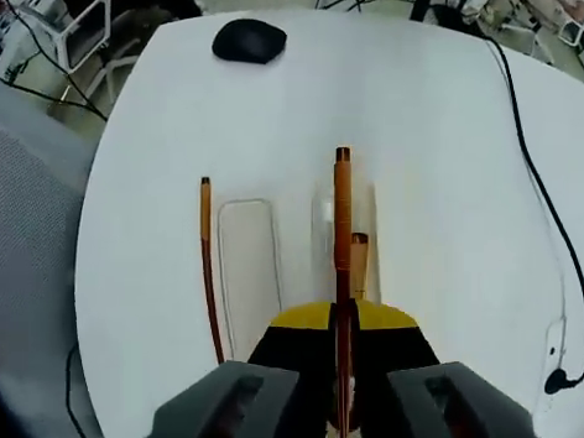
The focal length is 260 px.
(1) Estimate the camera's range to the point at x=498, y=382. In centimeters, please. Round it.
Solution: 17
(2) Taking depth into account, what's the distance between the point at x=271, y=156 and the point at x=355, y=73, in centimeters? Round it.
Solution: 14
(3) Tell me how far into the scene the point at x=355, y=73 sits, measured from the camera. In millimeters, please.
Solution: 262
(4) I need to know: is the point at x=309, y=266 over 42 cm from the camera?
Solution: no
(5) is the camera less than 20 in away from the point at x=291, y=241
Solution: yes
